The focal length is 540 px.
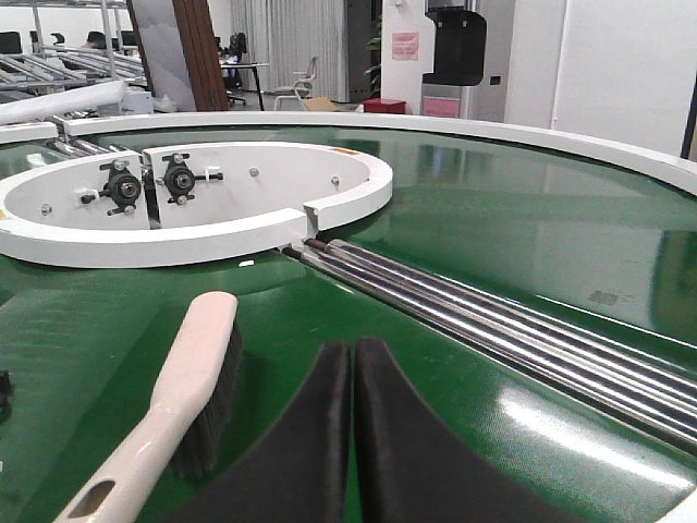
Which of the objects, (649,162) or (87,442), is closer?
(87,442)

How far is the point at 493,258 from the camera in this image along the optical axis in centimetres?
66.0

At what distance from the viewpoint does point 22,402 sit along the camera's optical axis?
0.400 meters

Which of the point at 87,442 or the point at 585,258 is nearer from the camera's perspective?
the point at 87,442

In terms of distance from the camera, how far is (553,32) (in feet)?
10.947

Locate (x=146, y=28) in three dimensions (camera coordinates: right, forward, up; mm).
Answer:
(-810, 2142, 855)

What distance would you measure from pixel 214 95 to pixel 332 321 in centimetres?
172.0

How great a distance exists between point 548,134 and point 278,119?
2.735 ft

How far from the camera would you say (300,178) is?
44.60 inches

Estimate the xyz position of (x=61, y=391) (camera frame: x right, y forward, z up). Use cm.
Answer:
(-22.1, 41.3, -11.3)

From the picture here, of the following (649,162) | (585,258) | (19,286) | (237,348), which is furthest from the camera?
(649,162)

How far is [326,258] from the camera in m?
0.660

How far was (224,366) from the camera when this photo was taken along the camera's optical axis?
0.380 meters

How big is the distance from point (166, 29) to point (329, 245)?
168.2cm

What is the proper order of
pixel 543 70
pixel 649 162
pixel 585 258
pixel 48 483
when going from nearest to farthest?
1. pixel 48 483
2. pixel 585 258
3. pixel 649 162
4. pixel 543 70

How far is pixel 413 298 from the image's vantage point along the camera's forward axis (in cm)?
56.0

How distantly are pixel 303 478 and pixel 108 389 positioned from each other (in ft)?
1.296

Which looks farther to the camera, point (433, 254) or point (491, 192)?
point (491, 192)

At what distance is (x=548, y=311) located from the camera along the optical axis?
53.2cm

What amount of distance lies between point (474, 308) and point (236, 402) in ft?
0.832

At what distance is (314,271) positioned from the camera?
0.621 m

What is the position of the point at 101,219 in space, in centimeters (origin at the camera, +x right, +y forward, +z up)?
(-46.4, 100.6, 4.6)

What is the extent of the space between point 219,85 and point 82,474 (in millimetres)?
1887
